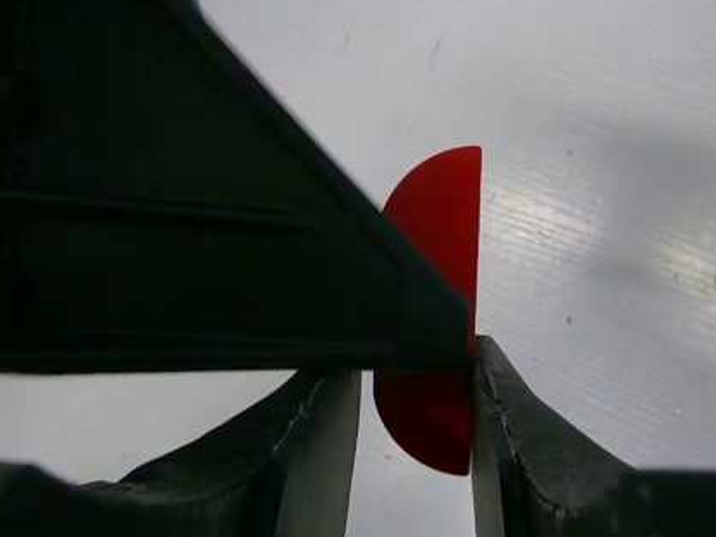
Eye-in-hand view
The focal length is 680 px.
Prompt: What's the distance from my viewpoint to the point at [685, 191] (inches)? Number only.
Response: 10.2

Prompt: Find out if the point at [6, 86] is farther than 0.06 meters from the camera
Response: yes

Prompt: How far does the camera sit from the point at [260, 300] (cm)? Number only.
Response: 10.2

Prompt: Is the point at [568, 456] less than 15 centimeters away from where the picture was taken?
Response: yes

